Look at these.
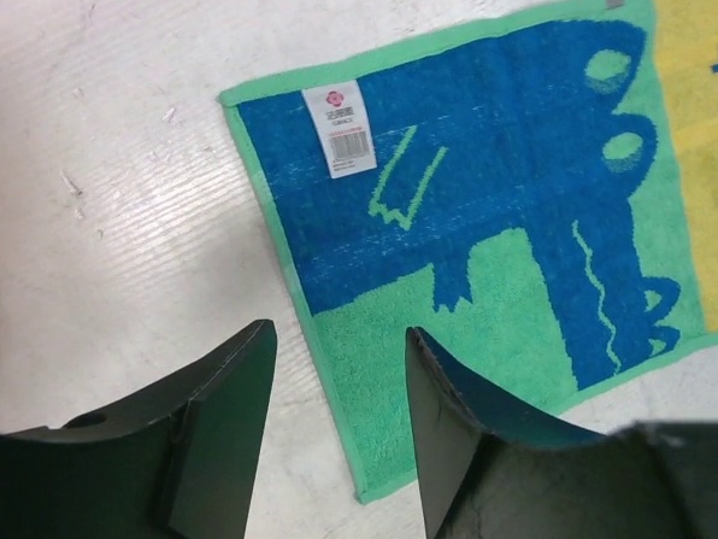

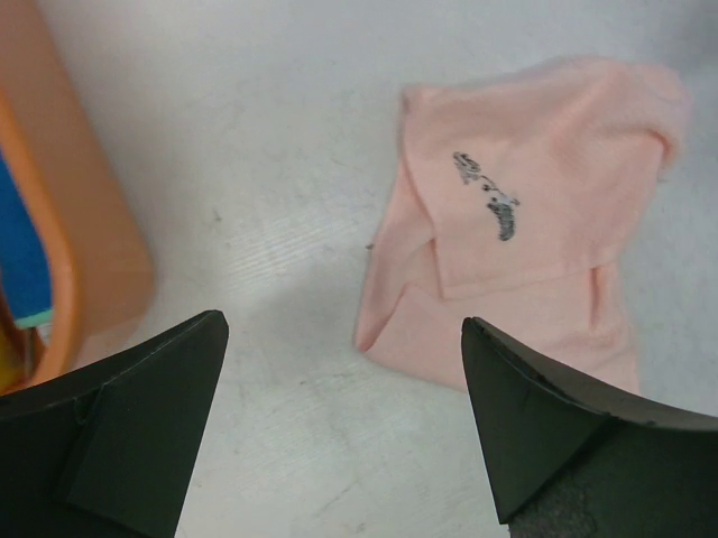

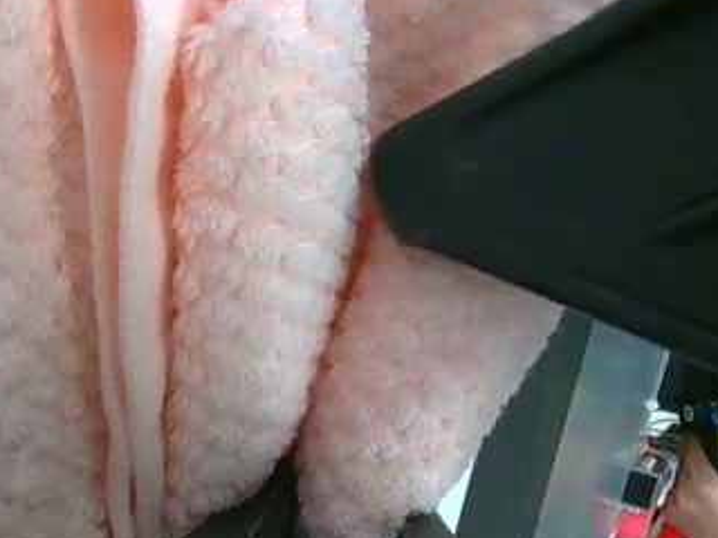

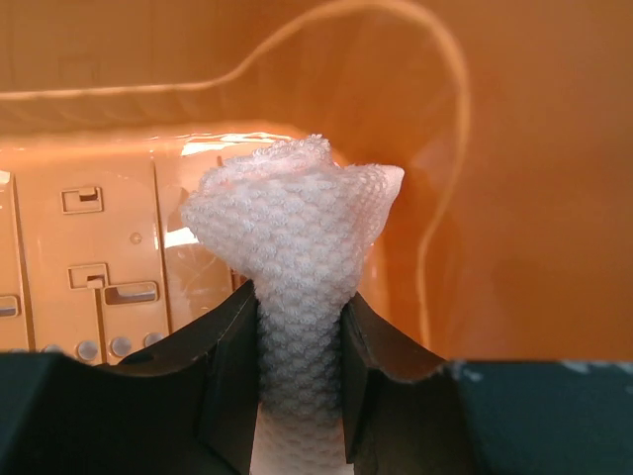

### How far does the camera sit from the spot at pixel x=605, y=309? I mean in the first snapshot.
Approx. 31.9 centimetres.

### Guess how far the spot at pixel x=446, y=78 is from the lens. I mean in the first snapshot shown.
Approx. 27.3 centimetres.

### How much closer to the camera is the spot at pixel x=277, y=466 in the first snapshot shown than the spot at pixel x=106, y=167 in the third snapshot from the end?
4.5 centimetres.

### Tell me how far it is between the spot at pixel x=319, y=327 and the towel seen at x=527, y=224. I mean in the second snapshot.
Approx. 19.5 centimetres.

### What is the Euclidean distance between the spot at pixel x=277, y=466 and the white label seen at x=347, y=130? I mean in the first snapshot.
Approx. 19.5 centimetres.

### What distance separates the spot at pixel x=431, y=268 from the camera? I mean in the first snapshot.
Approx. 28.3 centimetres.

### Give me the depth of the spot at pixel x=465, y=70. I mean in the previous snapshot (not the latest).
Approx. 11.5 centimetres.

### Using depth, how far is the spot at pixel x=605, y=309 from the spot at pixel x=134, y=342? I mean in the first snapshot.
Approx. 29.3 centimetres.

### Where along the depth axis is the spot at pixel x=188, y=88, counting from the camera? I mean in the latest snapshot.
Approx. 14.8 centimetres.

